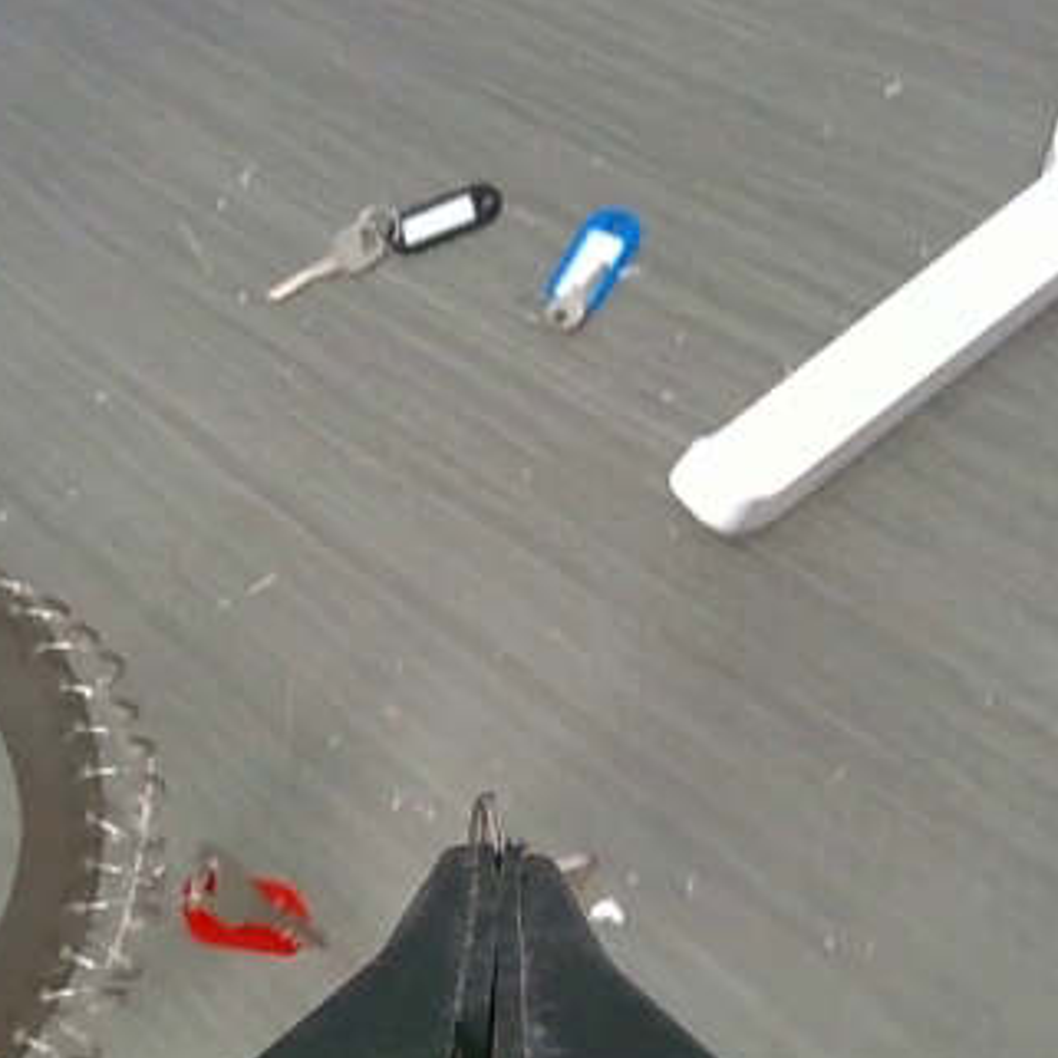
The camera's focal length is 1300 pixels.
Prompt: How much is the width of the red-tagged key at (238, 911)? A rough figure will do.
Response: 3 centimetres

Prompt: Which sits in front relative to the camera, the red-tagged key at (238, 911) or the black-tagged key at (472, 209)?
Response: the red-tagged key

